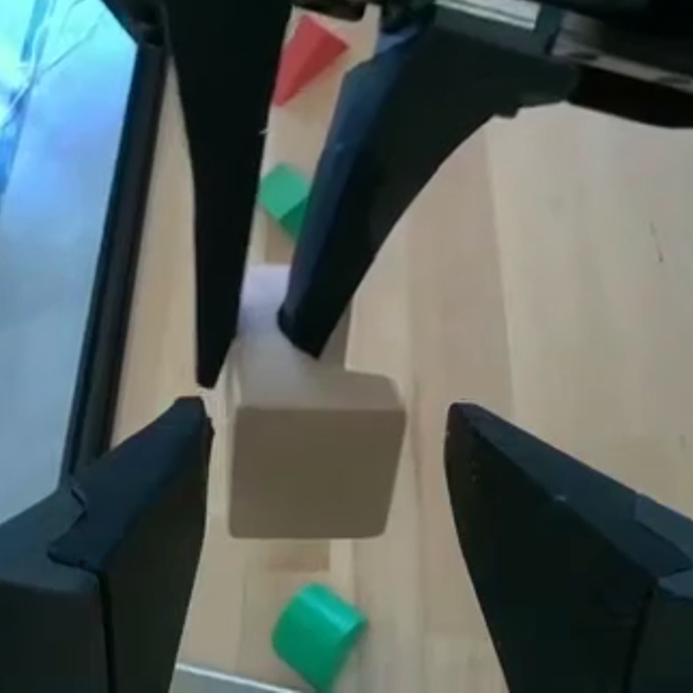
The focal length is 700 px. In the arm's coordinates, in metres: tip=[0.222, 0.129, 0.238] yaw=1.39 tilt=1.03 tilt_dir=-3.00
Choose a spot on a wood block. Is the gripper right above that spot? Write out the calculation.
Wood block: at (315, 414)
Spot straight below the gripper: (395, 492)
Error right in the image ≈ -0.007 m
Error up in the image ≈ 0.010 m
Image right, in the arm's axes = (cos(yaw), sin(yaw)) = (cos(1.39), sin(1.39)) = (0.180, 0.984)
Image up, in the arm's axes = (-sin(yaw), cos(yaw)) = (-0.984, 0.180)
Move = error right × image right + error up × image up = -0.007 × (0.180, 0.984) + 0.010 × (-0.984, 0.180) = (-0.011, -0.005) m
Goal = tip + move = (0.222, 0.129) + (-0.011, -0.005) = (0.211, 0.124) m
Length of the move = √((-0.011)² + (-0.005)²) = 0.012 m
Lined up (within 0.02 m)? 0.012 < 0.02, so yes
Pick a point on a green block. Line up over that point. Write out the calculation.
Green block: at (319, 627)
Spot straight below the gripper: (395, 492)
Error right in the image ≈ -0.103 m
Error up in the image ≈ 0.016 m, after correcting for the viewing angle (in raw pixels, the point is below the landing spot)
Image right, in the arm's axes = (cos(yaw), sin(yaw)) = (cos(1.39), sin(1.39)) = (0.180, 0.984)
Image up, in the arm's axes = (-sin(yaw), cos(yaw)) = (-0.984, 0.180)
Move = error right × image right + error up × image up = -0.103 × (0.180, 0.984) + 0.016 × (-0.984, 0.180) = (-0.034, -0.098) m
Goal = tip + move = (0.222, 0.129) + (-0.034, -0.098) = (0.188, 0.031) m
Length of the move = √((-0.034)² + (-0.098)²) = 0.104 m
Lined up to begin with (within 0.02 m)? 0.104 ≥ 0.02, so no
